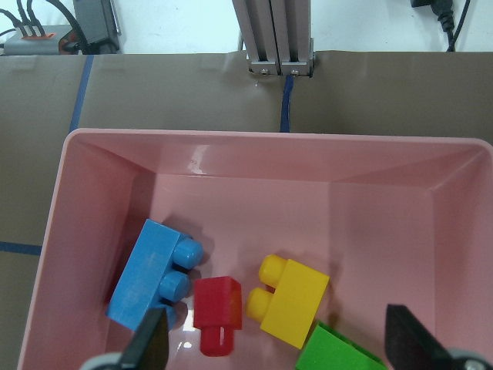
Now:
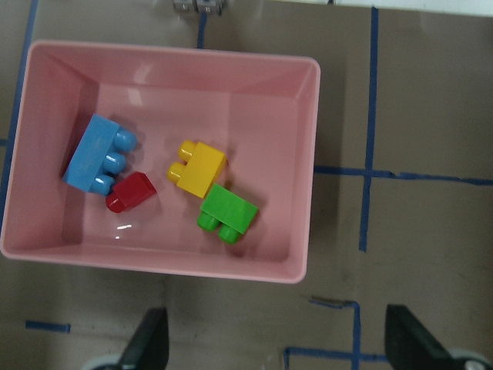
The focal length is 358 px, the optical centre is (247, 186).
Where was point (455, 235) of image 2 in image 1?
out of view
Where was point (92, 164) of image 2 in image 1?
[144, 291]
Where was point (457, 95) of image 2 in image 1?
out of view
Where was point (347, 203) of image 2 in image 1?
out of view
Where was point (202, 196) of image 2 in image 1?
[299, 347]
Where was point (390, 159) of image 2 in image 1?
out of view
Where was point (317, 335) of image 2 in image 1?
out of view
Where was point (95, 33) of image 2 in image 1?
[153, 110]
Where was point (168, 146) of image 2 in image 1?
[244, 257]
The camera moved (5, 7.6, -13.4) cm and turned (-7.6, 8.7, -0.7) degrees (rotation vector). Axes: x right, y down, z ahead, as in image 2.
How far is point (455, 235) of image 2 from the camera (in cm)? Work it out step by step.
In image 1: out of view, so can't triangulate
Depth by eye ≈ 46.6 cm
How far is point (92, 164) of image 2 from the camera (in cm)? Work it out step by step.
In image 1: (144, 291)
Lens distortion: small
Without the rotation = (144, 291) rotated by (7.6, -8.7, 0.7) degrees = (85, 244)
Shift in y = 244 − 164 = 80 px
Pixels from centre = 244 − 186 = 58 px
Depth = (focal length × move down − pixels from centre × move ahead) / shift = (358 × 7.6 − 58 × (-13.4)) / 80 = (2720.8 − (-777.2)) / 80 = 3498 / 80 = 43.7 cm
